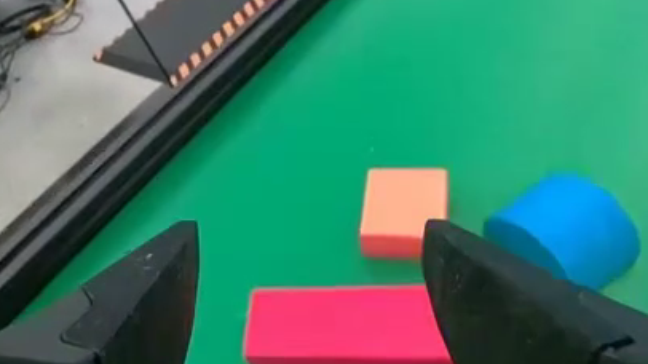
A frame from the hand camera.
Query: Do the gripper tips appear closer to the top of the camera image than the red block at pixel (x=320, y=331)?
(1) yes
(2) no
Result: 1
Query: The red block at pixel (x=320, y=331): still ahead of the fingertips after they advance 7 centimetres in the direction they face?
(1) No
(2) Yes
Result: 1
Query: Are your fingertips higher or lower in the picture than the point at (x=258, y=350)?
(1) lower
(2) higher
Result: 2
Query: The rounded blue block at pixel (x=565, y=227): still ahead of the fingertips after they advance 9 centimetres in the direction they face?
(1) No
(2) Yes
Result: 1
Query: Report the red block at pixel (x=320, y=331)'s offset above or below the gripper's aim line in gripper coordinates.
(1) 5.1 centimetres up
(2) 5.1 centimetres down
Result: 2
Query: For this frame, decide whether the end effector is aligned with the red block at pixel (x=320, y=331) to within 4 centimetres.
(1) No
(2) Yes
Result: 1
